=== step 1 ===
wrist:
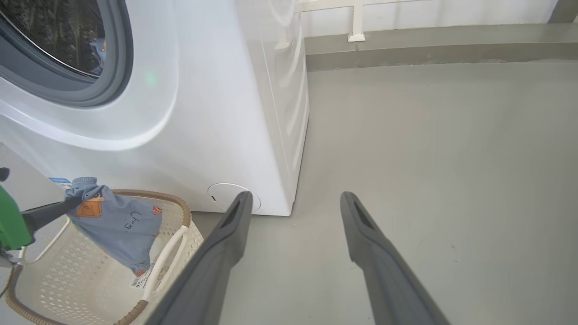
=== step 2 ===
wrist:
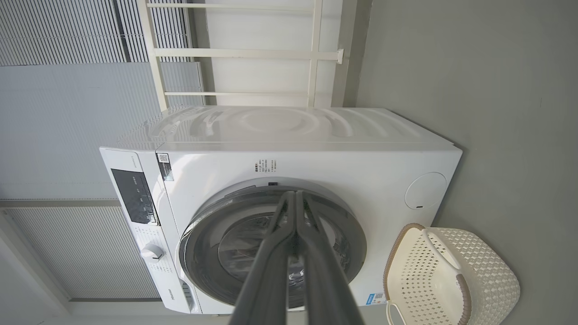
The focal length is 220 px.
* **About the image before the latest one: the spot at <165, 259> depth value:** 27.8 centimeters
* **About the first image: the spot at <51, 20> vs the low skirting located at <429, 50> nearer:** The spot at <51, 20>
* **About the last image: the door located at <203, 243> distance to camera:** 47.9 centimeters
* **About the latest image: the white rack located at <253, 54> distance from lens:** 105.7 centimeters
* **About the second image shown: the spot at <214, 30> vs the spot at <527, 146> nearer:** The spot at <527, 146>
